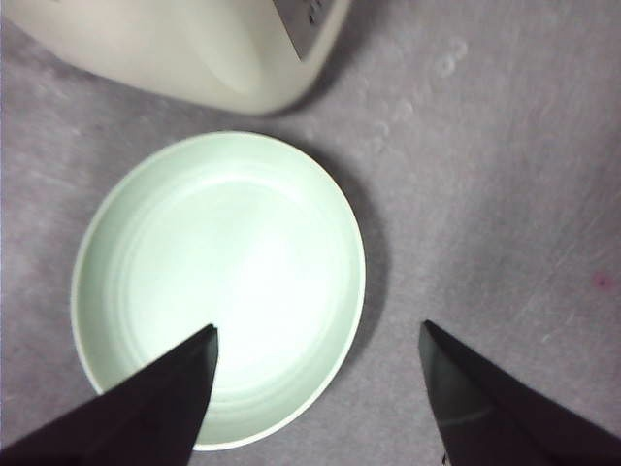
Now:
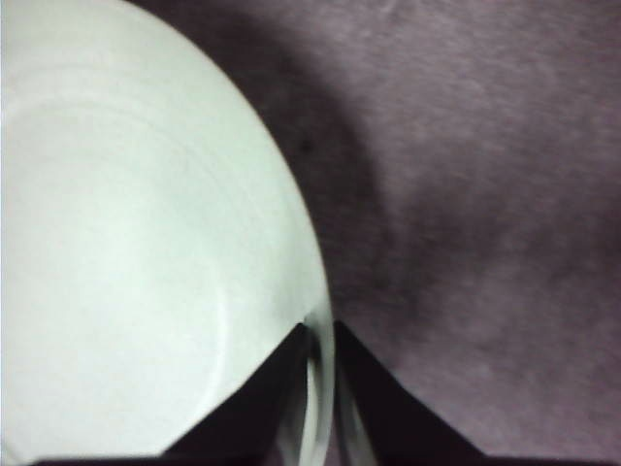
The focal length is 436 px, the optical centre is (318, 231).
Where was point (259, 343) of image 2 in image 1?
[318, 286]
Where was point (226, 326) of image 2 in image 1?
[301, 280]
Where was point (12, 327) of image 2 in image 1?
[178, 292]
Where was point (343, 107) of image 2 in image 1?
[356, 182]
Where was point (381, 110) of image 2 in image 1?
[373, 183]
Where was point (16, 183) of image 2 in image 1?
[194, 217]
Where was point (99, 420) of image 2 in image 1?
[225, 339]
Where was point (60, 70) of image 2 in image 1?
[229, 166]
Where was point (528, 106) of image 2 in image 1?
[430, 181]
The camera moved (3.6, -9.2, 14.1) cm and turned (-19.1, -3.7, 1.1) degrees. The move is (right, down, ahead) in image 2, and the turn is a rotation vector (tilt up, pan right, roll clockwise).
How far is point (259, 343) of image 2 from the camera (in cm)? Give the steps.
Same point in image 1: (318, 286)
Lens distortion: small
With the camera's turn undone = (318, 286) rotated by (19.1, 3.7, -1.1) degrees = (346, 139)
Disparity in y = 139 - 343 = -204 px
Pixels from centre = 139 - 231 = -92 px
Depth = (focal length × move down - pixels from centre × move ahead) / disparity = (436 × (-9.2) - (-92) × 14.1) / (-204) = (-4011.2 - (-1297.2)) / (-204) = -2714 / (-204) = 13.3 cm
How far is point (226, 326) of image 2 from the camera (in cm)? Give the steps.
Same point in image 1: (301, 280)
Lens distortion: small
With the camera's turn undone = (301, 280) rotated by (19.1, 3.7, -1.1) degrees = (329, 133)
Disparity in y = 133 - 326 = -193 px
Pixels from centre = 133 - 231 = -98 px
Depth = (focal length × move down - pixels from centre × move ahead) / disparity = (436 × (-9.2) - (-98) × 14.1) / (-193) = (-4011.2 - (-1381.8)) / (-193) = -2629.4 / (-193) = 13.6 cm
